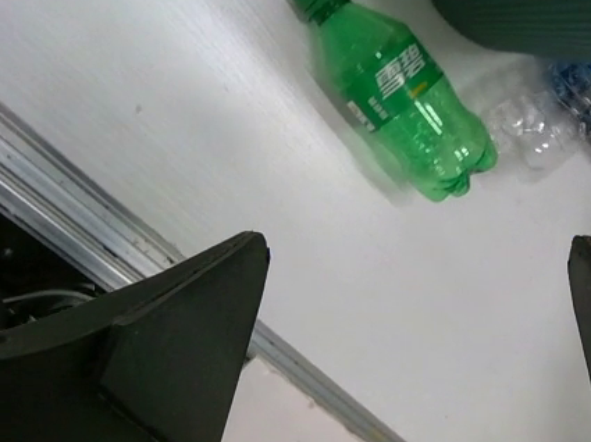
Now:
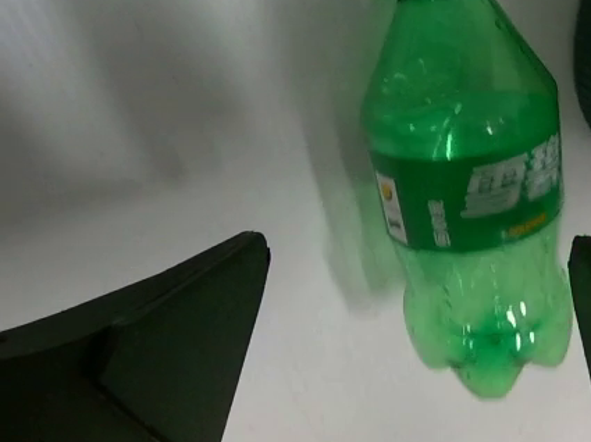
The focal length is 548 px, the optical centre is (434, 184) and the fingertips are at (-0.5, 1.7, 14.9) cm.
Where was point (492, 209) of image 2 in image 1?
[395, 88]
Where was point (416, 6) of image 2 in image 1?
[325, 22]
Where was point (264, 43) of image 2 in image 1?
[273, 72]
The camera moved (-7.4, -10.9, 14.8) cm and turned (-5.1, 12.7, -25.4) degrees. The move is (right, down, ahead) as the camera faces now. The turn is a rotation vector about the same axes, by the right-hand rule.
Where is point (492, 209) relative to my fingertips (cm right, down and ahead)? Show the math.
Match in image 1: (395, 88)
Lens distortion: small
Corrected for the turn = (395, 88) rotated by (5.1, -12.7, 25.4) degrees = (330, -1)
Shift in y = -1 - 209 = -210 px
Pixels from centre = -1 - 184 = -185 px
Depth = (focal length * move down - pixels from centre * move ahead) / shift = (548 * (-10.9) - (-185) * 14.8) / (-210) = (-5973.2 - (-2738)) / (-210) = -3235.2 / (-210) = 15.4 cm
Right of the camera = (x - centre x) * depth / focal length = (492 - 434) * 15.4 / 548 = 1.6 cm
Down from the camera = (y - centre y) * depth / focal length = (209 - 184) * 15.4 / 548 = 0.7 cm
From the fingertips = (right, down, depth) - fingertips = (1.6, 0.7, 15.4) - (-0.5, 1.7, 14.9) = (2.1, -1.0, 0.5) cm
Between the fingers? maybe
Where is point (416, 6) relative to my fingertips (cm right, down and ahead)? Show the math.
Match in image 1: (325, 22)
Lens distortion: small
Corrected for the turn = (325, 22) rotated by (5.1, -12.7, 25.4) degrees = (290, -105)
Shift in x = 290 - 416 = -126 px
Pixels from centre = 290 - 434 = -144 px
Depth = (focal length * move right - pixels from centre * move ahead) / shift = (548 * (-7.4) - (-144) * 14.8) / (-126) = (-4055.2 - (-2131.2)) / (-126) = -1924 / (-126) = 15.3 cm
Right of the camera = (x - centre x) * depth / focal length = (416 - 434) * 15.3 / 548 = -0.5 cm
Down from the camera = (y - centre y) * depth / focal length = (6 - 184) * 15.3 / 548 = -5.0 cm
From the fingertips = (right, down, depth) - fingertips = (-0.5, -5.0, 15.3) - (-0.5, 1.7, 14.9) = (0.0, -6.7, 0.4) cm
Between the fingers? no
